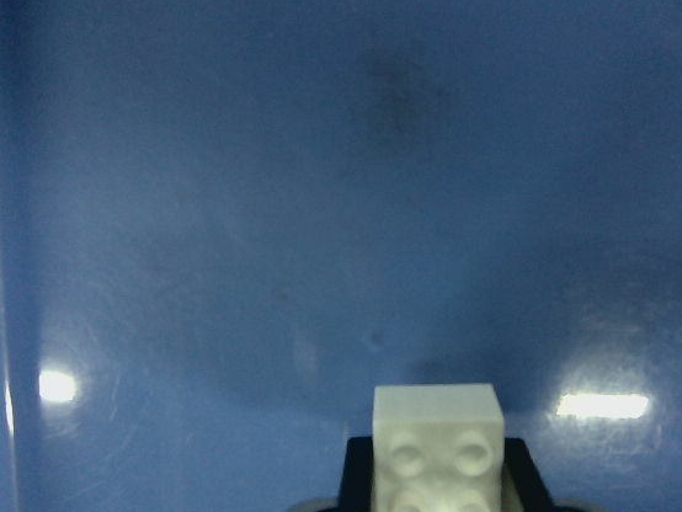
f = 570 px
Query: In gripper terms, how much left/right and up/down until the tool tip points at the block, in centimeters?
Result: left by 0.3 cm, up by 1.8 cm
